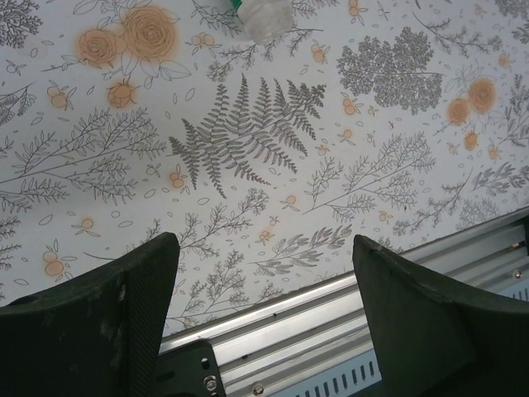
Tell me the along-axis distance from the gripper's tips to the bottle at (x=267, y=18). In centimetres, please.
Close to 18.3 centimetres.
